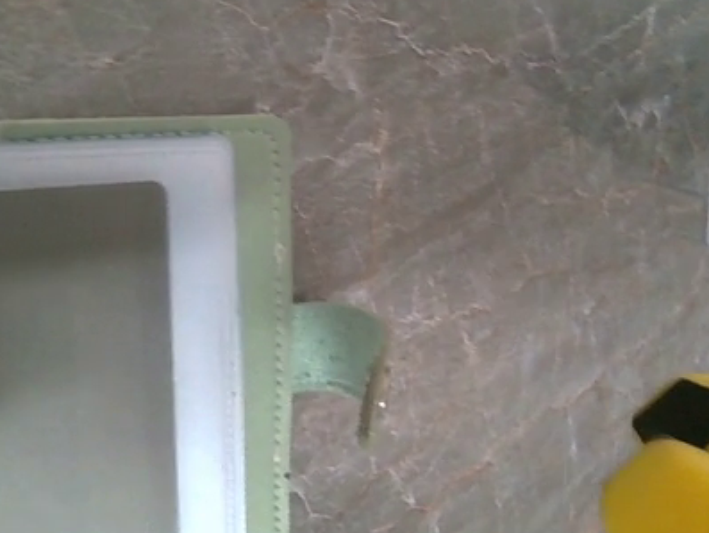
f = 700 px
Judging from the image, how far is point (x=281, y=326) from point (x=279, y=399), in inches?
About 0.7 inches.
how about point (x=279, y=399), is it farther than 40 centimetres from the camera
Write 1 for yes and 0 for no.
0
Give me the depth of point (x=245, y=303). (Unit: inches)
About 5.7 inches.
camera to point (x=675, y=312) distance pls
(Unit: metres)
About 0.304 metres.
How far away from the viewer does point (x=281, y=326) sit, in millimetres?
About 153 millimetres.
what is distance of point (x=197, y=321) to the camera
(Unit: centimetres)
About 13.7 centimetres.
